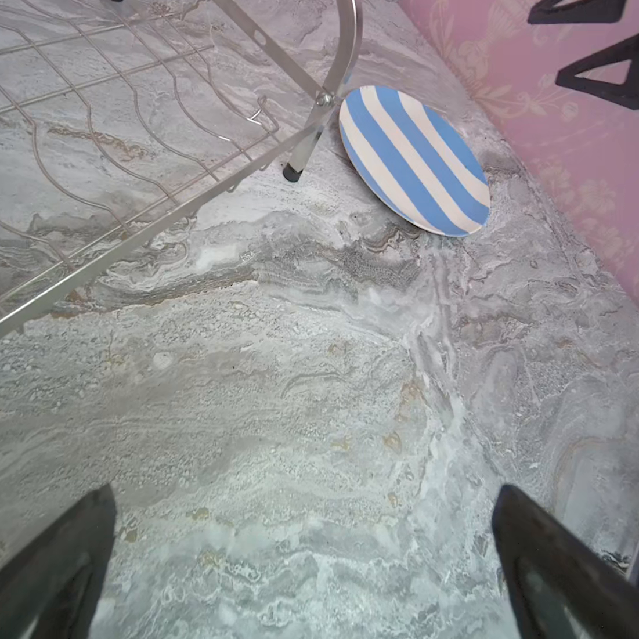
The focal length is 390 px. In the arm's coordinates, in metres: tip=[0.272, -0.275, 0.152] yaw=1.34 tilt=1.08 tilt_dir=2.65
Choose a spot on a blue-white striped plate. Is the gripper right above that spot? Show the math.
Blue-white striped plate: pixel (414, 161)
Going straight down, the gripper lands at: (189, 525)
Error right in the picture ≈ 0.205 m
Error up in the picture ≈ 0.343 m
Picture right, in the arm's axes = (cos(yaw), sin(yaw)) = (cos(1.34), sin(1.34)) = (0.229, 0.973)
Picture up, in the arm's axes = (-sin(yaw), cos(yaw)) = (-0.973, 0.229)
Move = error right × picture right + error up × picture up = 0.205 × (0.229, 0.973) + 0.343 × (-0.973, 0.229) = (-0.287, 0.278) m
Goal = tip + move = (0.272, -0.275) + (-0.287, 0.278) = (-0.015, 0.003) m
Length of the move = √((-0.287)² + 0.278²) = 0.400 m
Lined up (within 0.02 m)? 0.400 ≥ 0.02, so no
